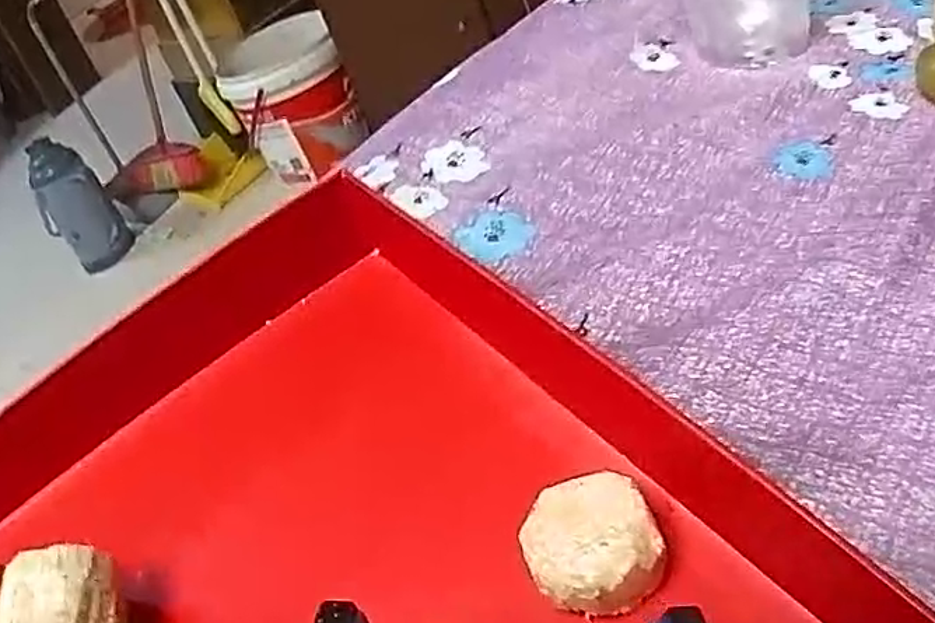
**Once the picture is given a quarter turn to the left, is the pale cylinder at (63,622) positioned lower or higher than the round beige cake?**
lower

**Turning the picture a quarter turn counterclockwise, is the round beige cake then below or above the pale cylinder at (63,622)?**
above

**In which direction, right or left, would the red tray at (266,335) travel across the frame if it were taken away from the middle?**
left

